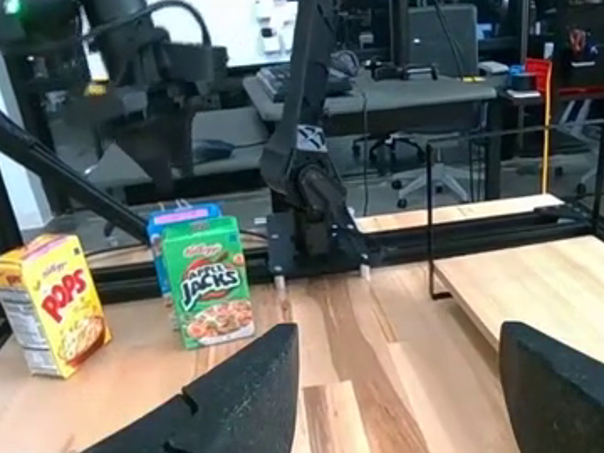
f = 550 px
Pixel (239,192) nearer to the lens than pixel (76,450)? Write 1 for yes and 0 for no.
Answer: 0
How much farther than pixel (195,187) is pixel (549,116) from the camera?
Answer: Approximately 50.4 inches.
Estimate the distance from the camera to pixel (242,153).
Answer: Approximately 41.3 inches.
